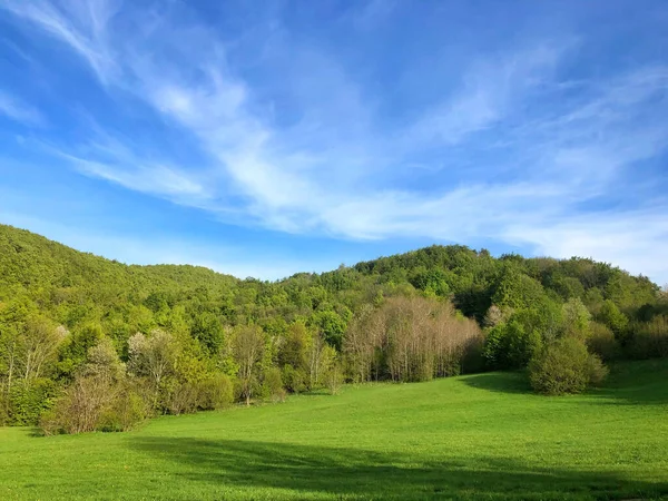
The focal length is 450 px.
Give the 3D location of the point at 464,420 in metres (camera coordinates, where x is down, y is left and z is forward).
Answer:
(14.89, -11.47, 39.03)

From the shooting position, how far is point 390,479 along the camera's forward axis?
15.6 meters

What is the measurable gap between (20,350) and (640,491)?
253 ft

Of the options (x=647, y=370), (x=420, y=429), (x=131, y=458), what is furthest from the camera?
(x=647, y=370)

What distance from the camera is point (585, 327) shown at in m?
69.2

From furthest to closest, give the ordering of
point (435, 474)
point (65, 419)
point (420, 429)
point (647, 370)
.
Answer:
point (647, 370) → point (65, 419) → point (420, 429) → point (435, 474)

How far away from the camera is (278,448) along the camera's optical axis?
2534cm

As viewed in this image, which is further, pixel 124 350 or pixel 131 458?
pixel 124 350

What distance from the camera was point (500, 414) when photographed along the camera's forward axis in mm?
41125

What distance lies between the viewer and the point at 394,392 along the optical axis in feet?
205

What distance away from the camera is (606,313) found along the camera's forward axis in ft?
254

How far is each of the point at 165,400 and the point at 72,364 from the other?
15349 mm

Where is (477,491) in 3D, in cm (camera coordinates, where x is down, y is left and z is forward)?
(697, -414, 1287)

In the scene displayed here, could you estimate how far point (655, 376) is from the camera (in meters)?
56.2

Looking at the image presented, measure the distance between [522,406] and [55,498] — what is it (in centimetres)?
4206

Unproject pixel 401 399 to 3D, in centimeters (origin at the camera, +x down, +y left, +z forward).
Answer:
(1893, -858, 5669)

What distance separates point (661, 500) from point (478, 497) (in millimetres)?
4149

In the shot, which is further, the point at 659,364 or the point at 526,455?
the point at 659,364

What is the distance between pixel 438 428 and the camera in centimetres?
3584

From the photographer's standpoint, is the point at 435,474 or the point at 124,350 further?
the point at 124,350

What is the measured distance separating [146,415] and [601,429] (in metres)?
49.1

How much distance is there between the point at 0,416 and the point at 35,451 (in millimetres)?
37277

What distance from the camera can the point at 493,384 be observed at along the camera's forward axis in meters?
62.4
